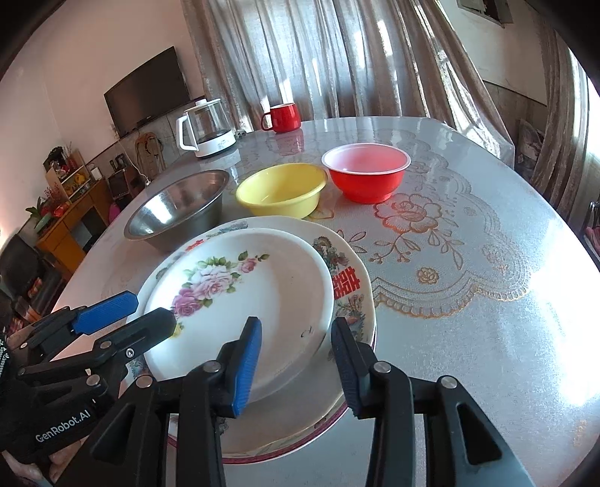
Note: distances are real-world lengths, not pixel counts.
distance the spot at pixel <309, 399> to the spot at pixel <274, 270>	0.102 m
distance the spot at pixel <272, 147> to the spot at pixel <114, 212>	2.563 m
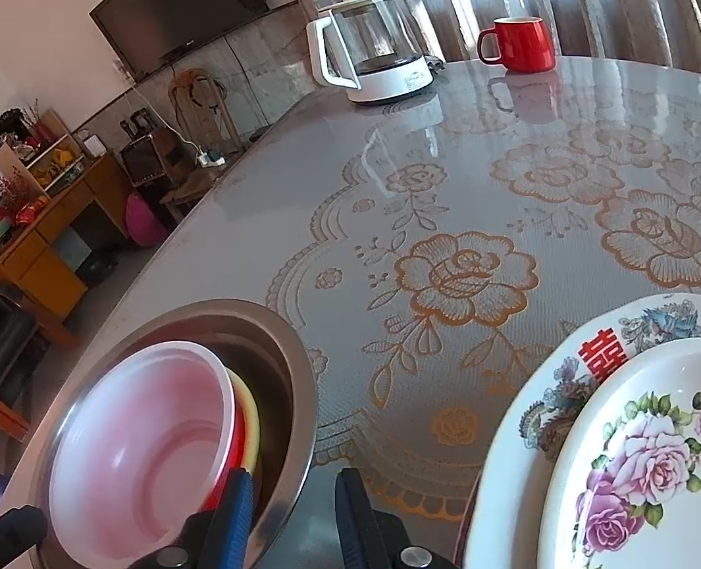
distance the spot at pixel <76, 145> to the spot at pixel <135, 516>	3.193 m
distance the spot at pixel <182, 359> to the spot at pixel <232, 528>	0.102 m
